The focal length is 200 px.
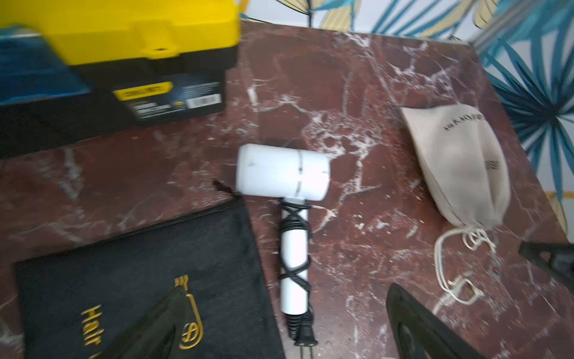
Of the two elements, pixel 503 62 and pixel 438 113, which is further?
pixel 503 62

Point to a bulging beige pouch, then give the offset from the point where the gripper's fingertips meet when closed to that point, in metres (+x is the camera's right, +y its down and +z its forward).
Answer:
(459,164), offset (0.286, -0.072, 0.237)

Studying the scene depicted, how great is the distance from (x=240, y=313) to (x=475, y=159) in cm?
41.4

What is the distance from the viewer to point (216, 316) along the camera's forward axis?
0.246 meters

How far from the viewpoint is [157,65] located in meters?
0.194

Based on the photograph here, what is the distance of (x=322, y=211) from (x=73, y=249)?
321mm

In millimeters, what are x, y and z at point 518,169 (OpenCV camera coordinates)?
(538, -21, 466)

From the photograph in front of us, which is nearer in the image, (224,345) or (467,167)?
(224,345)

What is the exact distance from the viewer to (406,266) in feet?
1.080

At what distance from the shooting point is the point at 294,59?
1.296 feet

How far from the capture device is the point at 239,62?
36.2cm

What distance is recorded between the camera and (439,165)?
0.344 meters

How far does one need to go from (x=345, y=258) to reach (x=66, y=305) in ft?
1.103

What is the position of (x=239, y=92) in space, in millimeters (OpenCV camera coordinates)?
(-80, -138, 345)

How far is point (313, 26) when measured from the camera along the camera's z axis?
1.501 feet

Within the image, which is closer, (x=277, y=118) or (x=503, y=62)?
(x=277, y=118)

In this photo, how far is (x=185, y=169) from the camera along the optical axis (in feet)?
0.948

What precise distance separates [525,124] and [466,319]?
531 mm
